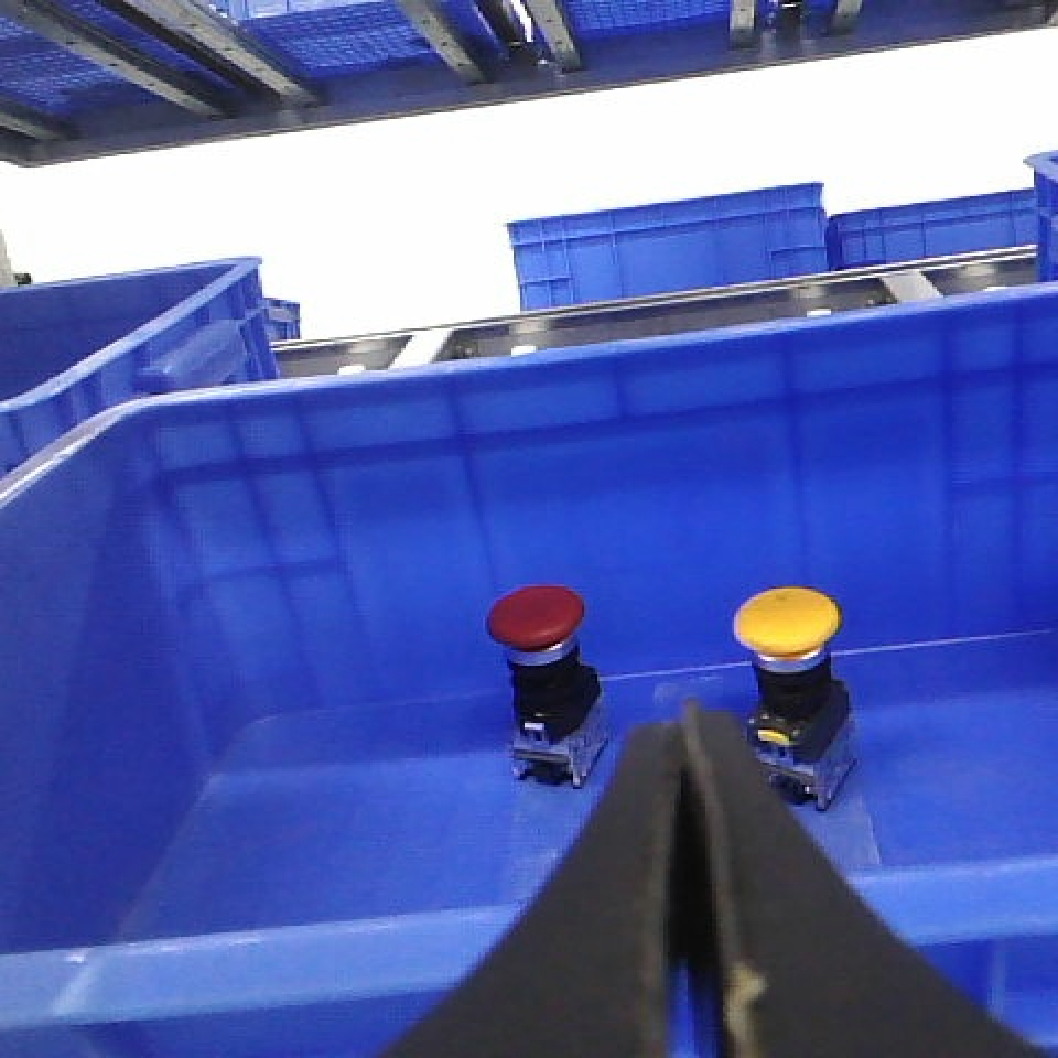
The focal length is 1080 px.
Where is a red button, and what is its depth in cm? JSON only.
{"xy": [541, 618], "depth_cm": 42.5}
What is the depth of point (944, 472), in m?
0.466
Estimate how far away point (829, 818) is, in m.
0.419
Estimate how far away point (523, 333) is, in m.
1.138
